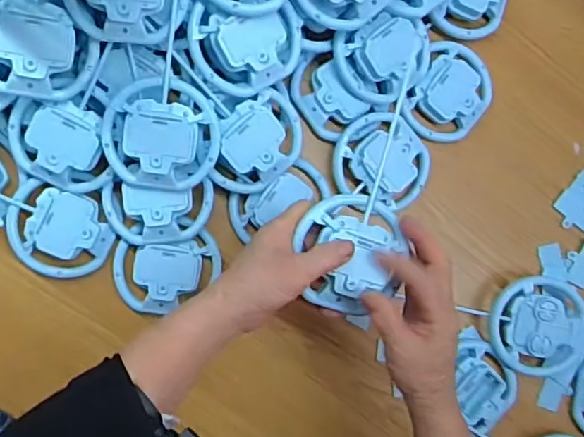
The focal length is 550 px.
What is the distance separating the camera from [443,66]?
579 millimetres

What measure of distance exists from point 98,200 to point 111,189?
0.019m

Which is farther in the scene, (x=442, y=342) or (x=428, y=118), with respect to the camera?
(x=428, y=118)

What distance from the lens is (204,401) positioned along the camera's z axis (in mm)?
579

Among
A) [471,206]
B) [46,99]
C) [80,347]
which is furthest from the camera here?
[471,206]

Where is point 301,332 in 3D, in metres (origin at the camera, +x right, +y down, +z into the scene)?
(0.010, 0.122, 0.590)

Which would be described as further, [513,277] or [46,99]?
[513,277]

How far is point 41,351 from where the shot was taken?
558 mm

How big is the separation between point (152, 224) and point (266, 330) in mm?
166

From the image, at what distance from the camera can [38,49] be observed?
1.509ft

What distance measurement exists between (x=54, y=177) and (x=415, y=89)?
37.3 centimetres

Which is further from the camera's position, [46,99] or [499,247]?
[499,247]

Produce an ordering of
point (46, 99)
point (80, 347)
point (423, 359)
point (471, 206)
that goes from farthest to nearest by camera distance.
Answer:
point (471, 206) → point (80, 347) → point (46, 99) → point (423, 359)

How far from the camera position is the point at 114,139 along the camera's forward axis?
503mm

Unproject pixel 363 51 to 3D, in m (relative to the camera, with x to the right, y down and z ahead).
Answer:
(0.070, -0.163, 0.536)

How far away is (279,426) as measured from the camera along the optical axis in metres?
0.594

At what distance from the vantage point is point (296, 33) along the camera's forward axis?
1.708 feet

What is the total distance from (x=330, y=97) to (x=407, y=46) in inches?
3.59

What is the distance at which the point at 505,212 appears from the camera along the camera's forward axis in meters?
0.626

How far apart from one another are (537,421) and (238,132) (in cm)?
47.8

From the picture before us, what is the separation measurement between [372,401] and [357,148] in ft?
0.902

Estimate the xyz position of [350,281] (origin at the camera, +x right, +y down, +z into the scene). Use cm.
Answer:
(4.8, 5.2, 45.4)

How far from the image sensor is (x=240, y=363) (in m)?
0.583
